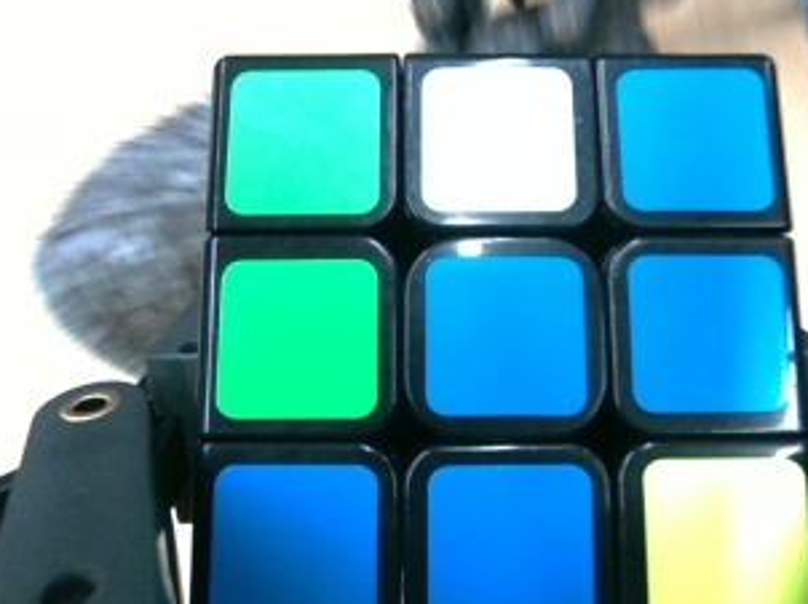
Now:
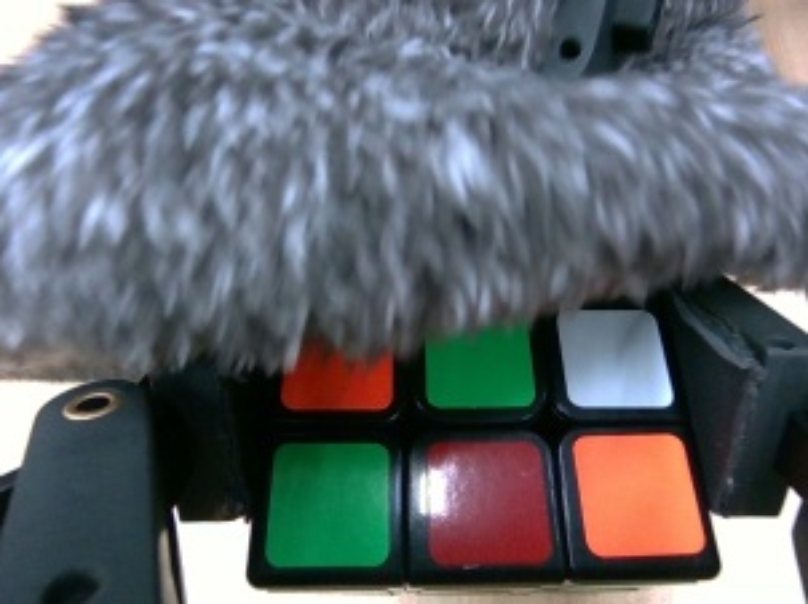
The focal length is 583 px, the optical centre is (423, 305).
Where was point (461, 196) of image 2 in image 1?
moved
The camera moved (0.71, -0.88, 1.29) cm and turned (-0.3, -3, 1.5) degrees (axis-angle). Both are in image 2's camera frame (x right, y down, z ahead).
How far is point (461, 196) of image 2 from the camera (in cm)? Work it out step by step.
In image 1: it moved, so can't triangulate
Depth ~ 7.5 cm
